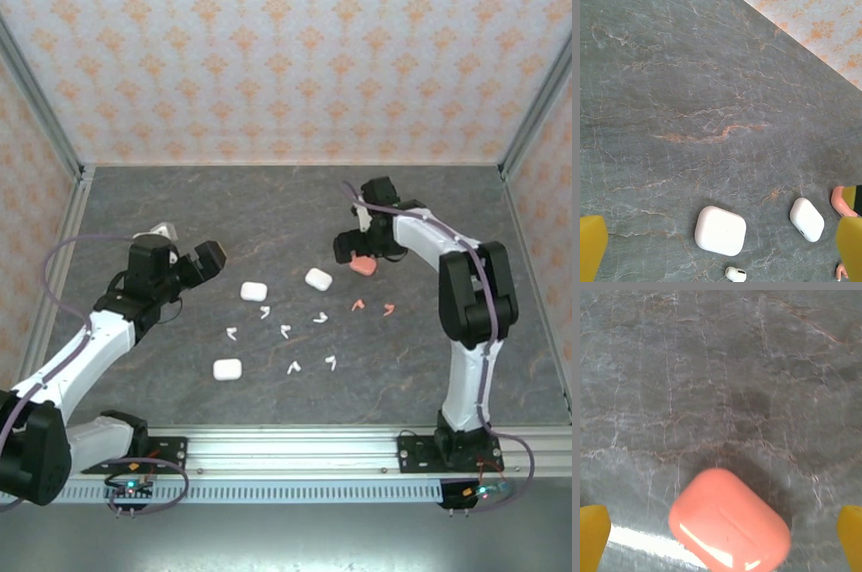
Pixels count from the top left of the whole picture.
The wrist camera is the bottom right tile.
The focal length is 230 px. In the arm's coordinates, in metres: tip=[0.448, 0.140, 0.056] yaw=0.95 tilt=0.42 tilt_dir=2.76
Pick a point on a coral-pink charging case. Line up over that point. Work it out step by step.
Coral-pink charging case: pixel (729, 524)
Where the gripper would land: (726, 501)
Gap right in the picture: about 0.002 m
Gap up in the picture: about -0.010 m
Picture right, in the arm's axes = (cos(yaw), sin(yaw)) = (cos(0.95), sin(0.95)) = (0.582, 0.813)
Picture up, in the arm's axes = (-sin(yaw), cos(yaw)) = (-0.813, 0.582)
Move = gap right * picture right + gap up * picture up = 0.002 * (0.582, 0.813) + (-0.010) * (-0.813, 0.582) = (0.009, -0.004) m
New position = tip + move = (0.448, 0.140) + (0.009, -0.004) = (0.457, 0.136) m
Distance to move = sqrt(0.009^2 + (-0.004)^2) = 0.010 m
Lined up before moving (within 0.02 m)? 0.010 < 0.02, so yes
